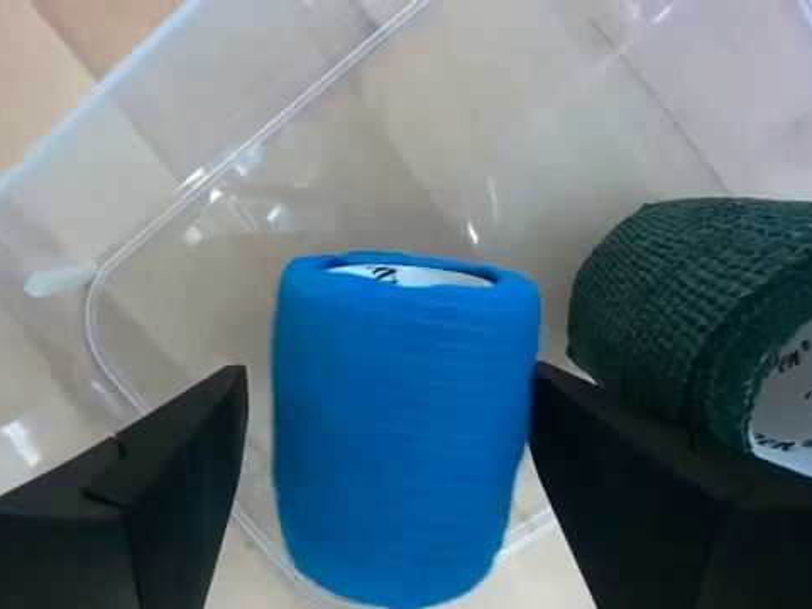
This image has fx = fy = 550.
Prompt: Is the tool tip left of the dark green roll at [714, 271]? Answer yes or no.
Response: yes

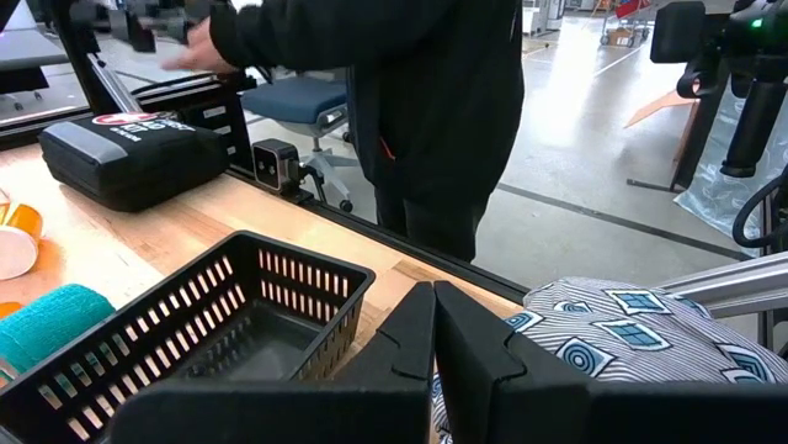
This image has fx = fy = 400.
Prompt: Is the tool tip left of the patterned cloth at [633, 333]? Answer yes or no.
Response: yes

